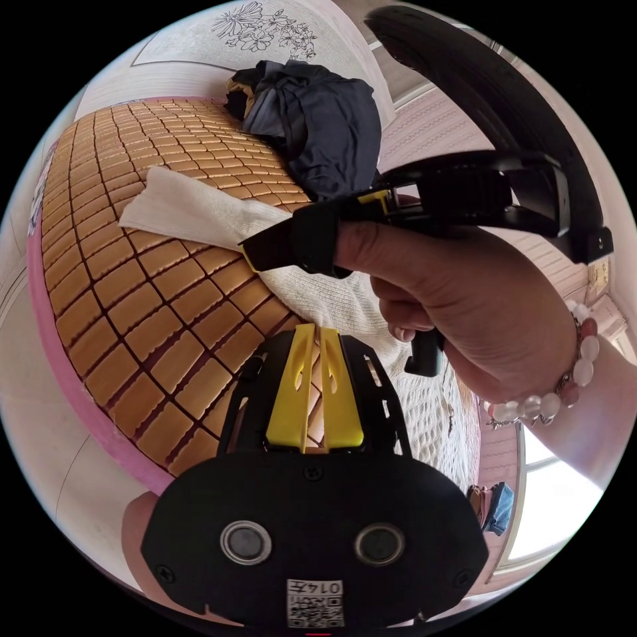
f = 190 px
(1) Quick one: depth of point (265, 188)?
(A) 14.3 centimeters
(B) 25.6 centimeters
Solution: B
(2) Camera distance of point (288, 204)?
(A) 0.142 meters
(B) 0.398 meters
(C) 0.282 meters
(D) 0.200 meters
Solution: C
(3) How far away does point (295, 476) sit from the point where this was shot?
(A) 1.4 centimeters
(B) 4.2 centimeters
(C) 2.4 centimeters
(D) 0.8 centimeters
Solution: B
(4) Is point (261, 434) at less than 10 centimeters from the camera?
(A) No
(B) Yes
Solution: B
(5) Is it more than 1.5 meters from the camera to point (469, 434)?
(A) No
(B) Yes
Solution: A
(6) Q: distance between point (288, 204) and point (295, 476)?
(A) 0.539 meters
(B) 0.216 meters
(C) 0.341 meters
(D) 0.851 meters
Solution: C
